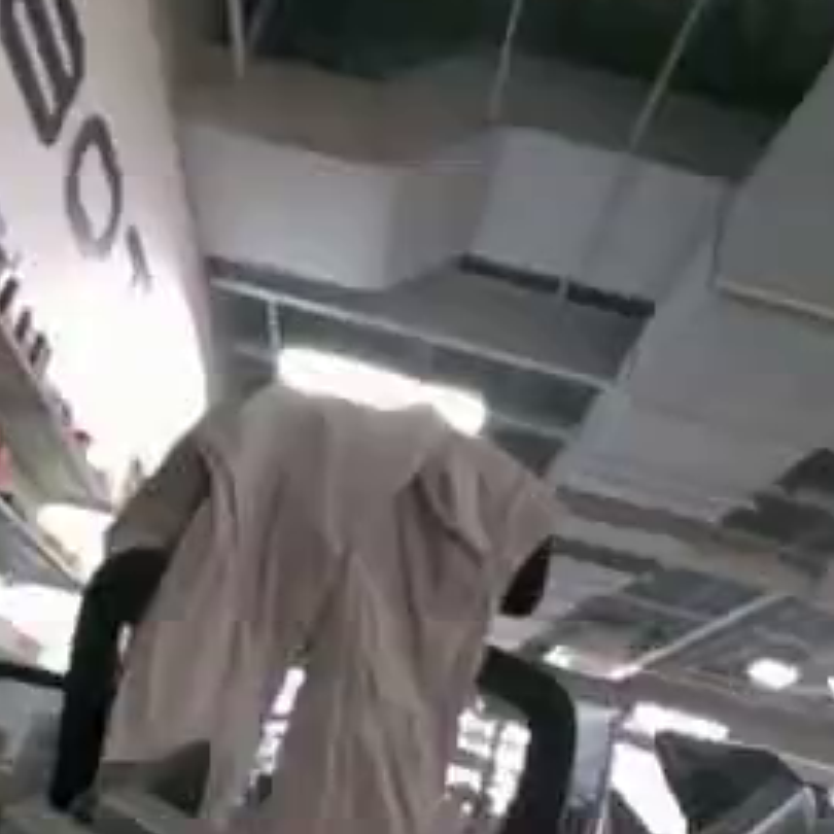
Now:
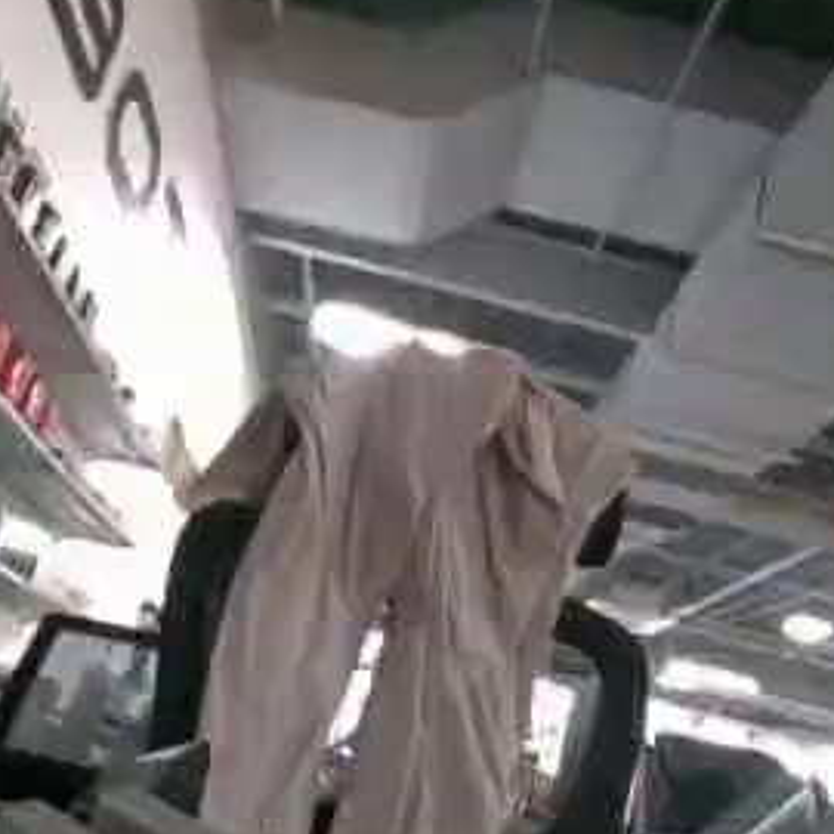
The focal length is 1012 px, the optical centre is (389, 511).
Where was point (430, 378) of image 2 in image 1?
[349, 425]
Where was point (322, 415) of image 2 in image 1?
[235, 460]
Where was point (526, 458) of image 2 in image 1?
[447, 505]
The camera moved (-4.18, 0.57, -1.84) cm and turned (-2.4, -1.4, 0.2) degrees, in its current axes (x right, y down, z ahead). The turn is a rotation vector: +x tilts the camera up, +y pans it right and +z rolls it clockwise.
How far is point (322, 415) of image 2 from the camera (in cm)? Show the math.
In image 1: (235, 460)
Lens distortion: small
Corrected for the turn = (235, 460) rotated by (2.4, 1.4, -0.2) degrees = (260, 418)
Shift in x = 260 - 322 = -62 px
Pixels from centre = 260 - 389 = -129 px
Depth = (focal length · move right - pixels from centre · move ahead) / shift = (1012 · (-4.18) - (-129) · (-1.84)) / (-62) = (-4230.16 - 237.36) / (-62) = -4467.52 / (-62) = 72.1 cm
